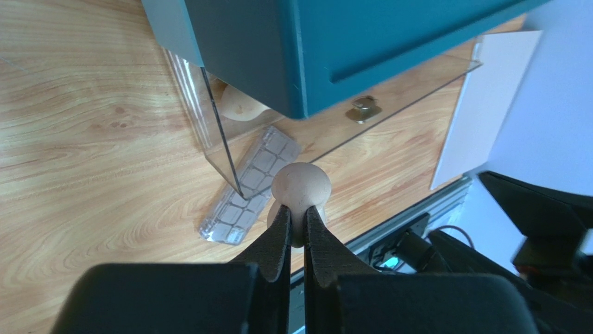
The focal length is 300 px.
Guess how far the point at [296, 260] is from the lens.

98 mm

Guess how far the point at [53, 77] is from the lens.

180 mm

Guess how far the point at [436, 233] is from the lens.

249 mm

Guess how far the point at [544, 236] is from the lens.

278 mm

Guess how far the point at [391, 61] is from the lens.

111 mm

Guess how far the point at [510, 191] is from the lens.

281 mm

